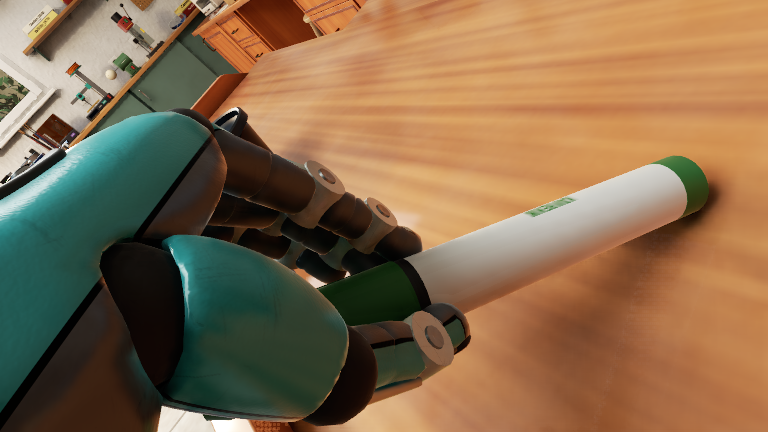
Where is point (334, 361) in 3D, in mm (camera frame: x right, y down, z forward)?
(-6, 19, 68)

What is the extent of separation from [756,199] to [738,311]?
0.109 ft

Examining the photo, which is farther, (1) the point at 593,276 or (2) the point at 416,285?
(1) the point at 593,276

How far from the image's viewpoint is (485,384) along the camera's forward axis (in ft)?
0.51

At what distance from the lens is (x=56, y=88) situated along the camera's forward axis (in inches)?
166.75

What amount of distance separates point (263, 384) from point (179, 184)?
1.12 inches

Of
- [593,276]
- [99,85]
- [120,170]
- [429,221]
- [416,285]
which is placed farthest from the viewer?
[99,85]

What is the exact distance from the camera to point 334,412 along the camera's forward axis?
0.07m

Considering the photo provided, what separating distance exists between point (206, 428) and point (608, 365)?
1.97 meters

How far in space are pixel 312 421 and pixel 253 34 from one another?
3451mm

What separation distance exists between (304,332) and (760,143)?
0.473 feet

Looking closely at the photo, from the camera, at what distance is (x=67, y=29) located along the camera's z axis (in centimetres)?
420.3

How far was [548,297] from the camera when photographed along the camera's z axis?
0.16 meters

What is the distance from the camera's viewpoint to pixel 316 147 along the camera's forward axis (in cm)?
38.1

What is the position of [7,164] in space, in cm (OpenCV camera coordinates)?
(-302.6, -41.4, 416.2)

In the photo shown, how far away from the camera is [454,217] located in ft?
0.71

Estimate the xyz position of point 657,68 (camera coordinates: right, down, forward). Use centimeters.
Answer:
(10.1, -5.4, 19.1)

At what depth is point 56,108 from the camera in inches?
167.68

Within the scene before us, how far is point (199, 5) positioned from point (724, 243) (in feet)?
14.21

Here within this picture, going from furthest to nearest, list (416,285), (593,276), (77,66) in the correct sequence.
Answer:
(77,66) > (593,276) > (416,285)

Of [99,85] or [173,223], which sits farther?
[99,85]

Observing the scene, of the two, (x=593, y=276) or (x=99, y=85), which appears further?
(x=99, y=85)

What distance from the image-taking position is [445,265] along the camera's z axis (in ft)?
0.37
